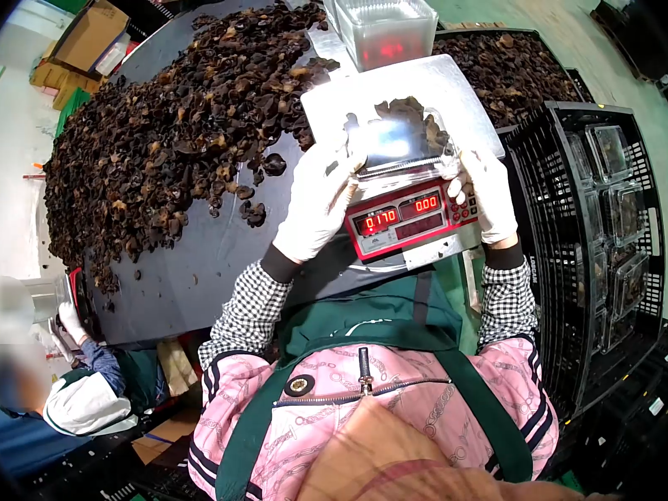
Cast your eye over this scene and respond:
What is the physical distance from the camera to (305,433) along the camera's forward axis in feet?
0.548

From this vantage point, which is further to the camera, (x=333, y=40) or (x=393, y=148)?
(x=333, y=40)

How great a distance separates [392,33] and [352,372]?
54.2 centimetres

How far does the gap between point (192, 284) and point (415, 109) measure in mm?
582

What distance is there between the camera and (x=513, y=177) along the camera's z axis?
0.440m

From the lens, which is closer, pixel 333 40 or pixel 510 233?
pixel 510 233

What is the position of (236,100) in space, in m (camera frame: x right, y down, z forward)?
(-0.203, -0.318, 0.446)

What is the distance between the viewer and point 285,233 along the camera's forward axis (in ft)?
1.139

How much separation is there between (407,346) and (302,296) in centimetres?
27.5

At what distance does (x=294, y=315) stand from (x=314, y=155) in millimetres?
327

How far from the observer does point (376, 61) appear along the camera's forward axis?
1.437 feet

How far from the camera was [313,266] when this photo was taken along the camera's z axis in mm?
493

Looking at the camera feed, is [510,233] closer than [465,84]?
Yes

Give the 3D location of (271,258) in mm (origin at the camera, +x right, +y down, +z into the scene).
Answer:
(-88, 11, 355)

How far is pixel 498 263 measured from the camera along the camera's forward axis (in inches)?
12.01

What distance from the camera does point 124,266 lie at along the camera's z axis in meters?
0.598

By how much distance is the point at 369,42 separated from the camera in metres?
0.363

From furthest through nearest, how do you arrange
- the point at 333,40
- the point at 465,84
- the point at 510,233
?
the point at 333,40 > the point at 465,84 > the point at 510,233

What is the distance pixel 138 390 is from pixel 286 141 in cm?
97.2

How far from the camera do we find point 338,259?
48.3 centimetres

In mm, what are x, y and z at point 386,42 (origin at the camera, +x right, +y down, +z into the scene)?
(109, -414, 378)

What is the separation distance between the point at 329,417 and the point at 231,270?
427mm

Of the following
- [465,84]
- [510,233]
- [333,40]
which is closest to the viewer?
[510,233]
